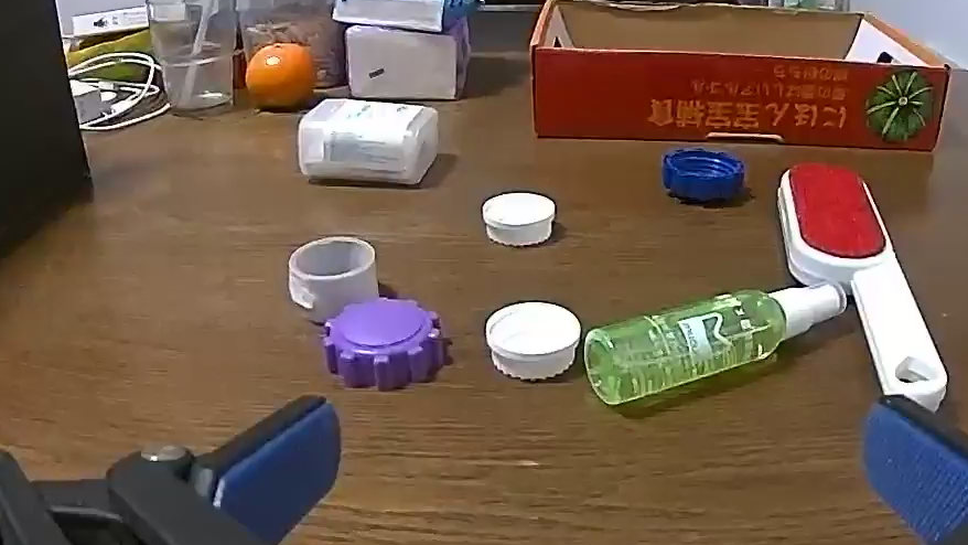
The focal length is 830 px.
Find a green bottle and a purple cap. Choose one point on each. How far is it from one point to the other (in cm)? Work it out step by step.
Green bottle: at (636, 358), depth ~ 32.4 cm
Purple cap: at (378, 342), depth ~ 33.8 cm
Gap across the image ~ 10.9 cm
Depth gap = 33.8 - 32.4 = 1.4 cm
Distance = sqrt(gap across the image**2 + depth gap**2) = sqrt(10.9**2 + 1.4**2) = 11.0 cm
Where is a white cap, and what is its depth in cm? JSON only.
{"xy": [531, 338], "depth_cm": 35.3}
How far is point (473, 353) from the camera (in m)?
0.367
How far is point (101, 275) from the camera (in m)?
0.413
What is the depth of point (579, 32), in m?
0.825
